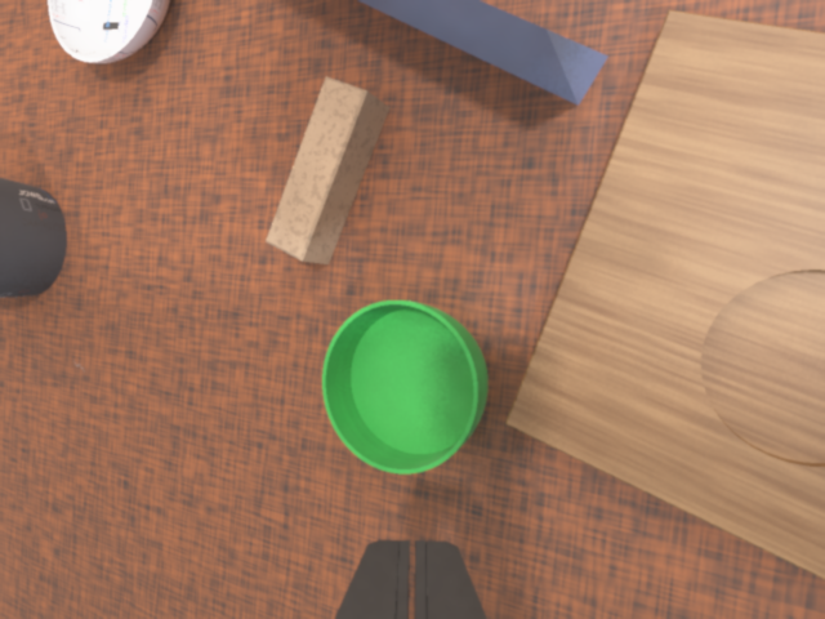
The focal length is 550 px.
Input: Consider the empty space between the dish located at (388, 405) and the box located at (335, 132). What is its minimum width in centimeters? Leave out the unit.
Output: 2.7
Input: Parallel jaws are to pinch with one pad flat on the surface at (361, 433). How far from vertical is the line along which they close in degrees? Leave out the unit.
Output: 83
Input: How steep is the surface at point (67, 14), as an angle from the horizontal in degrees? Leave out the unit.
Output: 60
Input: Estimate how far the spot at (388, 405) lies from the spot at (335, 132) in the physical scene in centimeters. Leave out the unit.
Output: 9.3
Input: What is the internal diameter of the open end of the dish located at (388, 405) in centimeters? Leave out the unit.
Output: 5.1
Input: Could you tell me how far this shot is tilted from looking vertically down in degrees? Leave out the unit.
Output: 25
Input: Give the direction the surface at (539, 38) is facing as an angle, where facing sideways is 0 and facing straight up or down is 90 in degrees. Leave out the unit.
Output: 0
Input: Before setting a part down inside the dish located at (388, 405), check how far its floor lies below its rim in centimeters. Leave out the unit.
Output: 1.4
